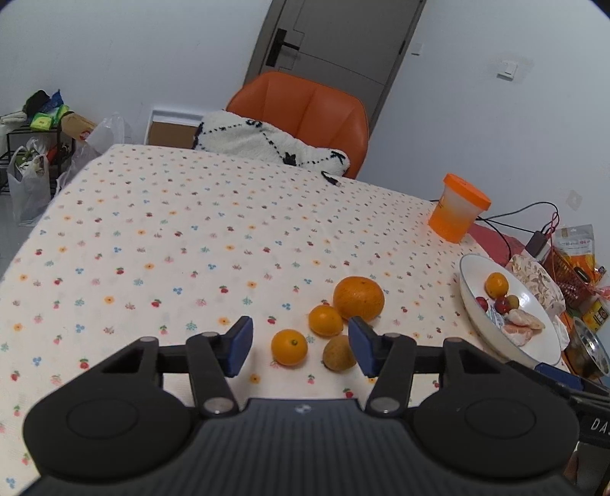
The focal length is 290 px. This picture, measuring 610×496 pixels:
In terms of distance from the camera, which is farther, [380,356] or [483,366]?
[380,356]

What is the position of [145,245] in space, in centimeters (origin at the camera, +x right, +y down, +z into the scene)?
(-14.1, -0.8, 22.7)

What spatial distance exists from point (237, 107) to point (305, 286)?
0.756 meters

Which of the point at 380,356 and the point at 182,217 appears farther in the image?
the point at 182,217

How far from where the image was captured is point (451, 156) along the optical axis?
1136 millimetres

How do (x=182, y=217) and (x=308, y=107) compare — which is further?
(x=308, y=107)

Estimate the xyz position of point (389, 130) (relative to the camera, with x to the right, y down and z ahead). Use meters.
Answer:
(0.535, -0.761, 1.565)

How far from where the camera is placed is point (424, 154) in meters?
1.311

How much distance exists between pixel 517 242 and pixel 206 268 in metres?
0.957

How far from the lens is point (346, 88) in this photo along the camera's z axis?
1511 mm

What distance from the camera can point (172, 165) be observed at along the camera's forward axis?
0.362 m

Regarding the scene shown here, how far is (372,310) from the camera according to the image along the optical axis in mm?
222

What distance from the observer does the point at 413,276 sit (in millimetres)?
336

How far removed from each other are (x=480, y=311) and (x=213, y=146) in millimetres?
757

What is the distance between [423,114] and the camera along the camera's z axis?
4.254 feet

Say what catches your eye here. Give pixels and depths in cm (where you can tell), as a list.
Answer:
- brown round fruit (339, 353): 18.5 cm
- orange chair (305, 111): 87.5 cm
- orange-lidded cup (457, 214): 45.4 cm
- metal bowl (586, 351)

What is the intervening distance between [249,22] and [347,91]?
0.731m

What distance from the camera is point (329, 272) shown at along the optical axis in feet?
0.939
